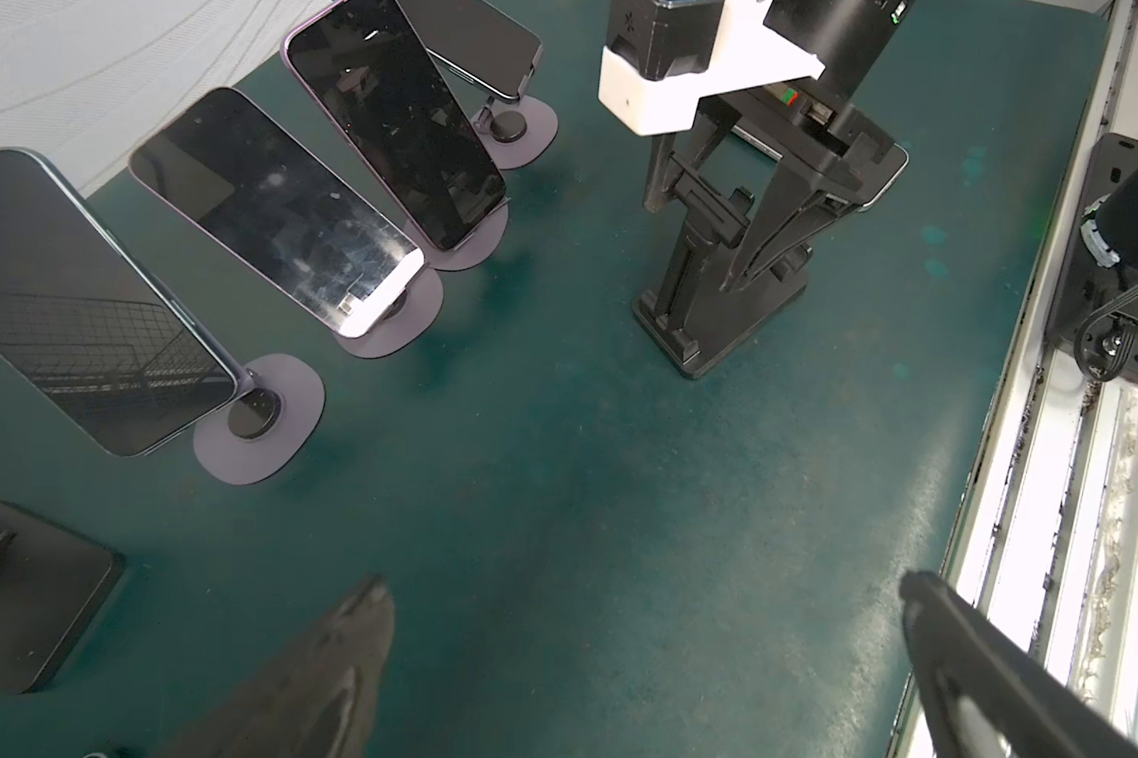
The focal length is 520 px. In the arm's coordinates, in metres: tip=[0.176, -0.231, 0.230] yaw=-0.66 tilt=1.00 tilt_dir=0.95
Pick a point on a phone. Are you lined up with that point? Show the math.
Phone: pixel (356, 53)
Where the gripper would land if it went straight down: (664, 631)
Gap right in the image ≈ -0.163 m
Gap up in the image ≈ 0.262 m
Image right, in the arm's axes = (cos(yaw), sin(yaw)) = (cos(-0.66), sin(-0.66)) = (0.790, -0.613)
Image up, in the arm's axes = (-sin(yaw), cos(yaw)) = (0.613, 0.790)
Move = gap right × image right + gap up × image up = -0.163 × (0.790, -0.613) + 0.262 × (0.613, 0.790) = (0.032, 0.307) m
New position = tip + move = (0.176, -0.231) + (0.032, 0.307) = (0.208, 0.076) m
Distance to move = √(0.032² + 0.307²) = 0.309 m
Lined up (within 0.02 m)? 0.309 ≥ 0.02, so no
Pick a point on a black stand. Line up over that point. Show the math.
Black stand: pixel (734, 277)
Where the gripper would land if it went straight down: (664, 631)
Gap right in the image ≈ 0.042 m
Gap up in the image ≈ 0.149 m
Image right, in the arm's axes = (cos(yaw), sin(yaw)) = (cos(-0.66), sin(-0.66)) = (0.790, -0.613)
Image up, in the arm's axes = (-sin(yaw), cos(yaw)) = (0.613, 0.790)
Move = gap right × image right + gap up × image up = 0.042 × (0.790, -0.613) + 0.149 × (0.613, 0.790) = (0.125, 0.092) m
New position = tip + move = (0.176, -0.231) + (0.125, 0.092) = (0.301, -0.139) m
Distance to move = √(0.125² + 0.092²) = 0.155 m
Lined up to begin with (within 0.02 m)? 0.155 ≥ 0.02, so no
